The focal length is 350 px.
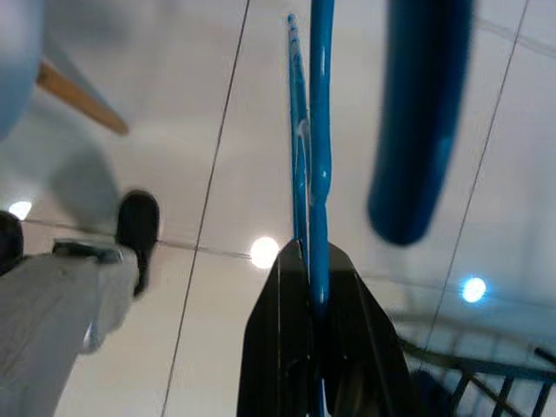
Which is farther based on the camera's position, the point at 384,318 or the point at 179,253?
the point at 179,253

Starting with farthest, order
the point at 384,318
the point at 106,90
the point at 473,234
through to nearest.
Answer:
the point at 473,234 → the point at 106,90 → the point at 384,318

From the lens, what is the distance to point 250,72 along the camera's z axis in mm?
619

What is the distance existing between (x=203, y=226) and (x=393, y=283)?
407 mm

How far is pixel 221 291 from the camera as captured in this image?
67.4 centimetres

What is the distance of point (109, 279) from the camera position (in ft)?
1.070

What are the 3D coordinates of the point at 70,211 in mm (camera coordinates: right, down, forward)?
(-362, 14, 604)

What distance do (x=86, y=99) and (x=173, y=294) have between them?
36.8cm

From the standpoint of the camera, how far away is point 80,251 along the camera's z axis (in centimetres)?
32.4

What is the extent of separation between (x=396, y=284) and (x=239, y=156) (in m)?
0.420

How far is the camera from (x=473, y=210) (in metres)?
0.763

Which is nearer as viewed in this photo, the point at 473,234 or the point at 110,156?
the point at 110,156

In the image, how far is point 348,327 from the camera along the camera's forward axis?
6.8 centimetres

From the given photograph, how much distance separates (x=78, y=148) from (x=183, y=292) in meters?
0.314

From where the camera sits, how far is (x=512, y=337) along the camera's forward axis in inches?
33.63

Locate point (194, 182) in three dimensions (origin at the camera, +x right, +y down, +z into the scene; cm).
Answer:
(-15.5, -3.9, 63.7)

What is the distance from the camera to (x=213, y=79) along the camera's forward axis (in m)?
0.610

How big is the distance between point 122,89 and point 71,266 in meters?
0.413

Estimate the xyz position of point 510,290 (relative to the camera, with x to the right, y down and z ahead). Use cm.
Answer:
(54.8, 20.8, 83.2)

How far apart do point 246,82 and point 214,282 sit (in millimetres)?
373

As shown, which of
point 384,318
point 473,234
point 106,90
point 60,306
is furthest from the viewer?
point 473,234

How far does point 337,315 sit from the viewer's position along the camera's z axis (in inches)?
2.75
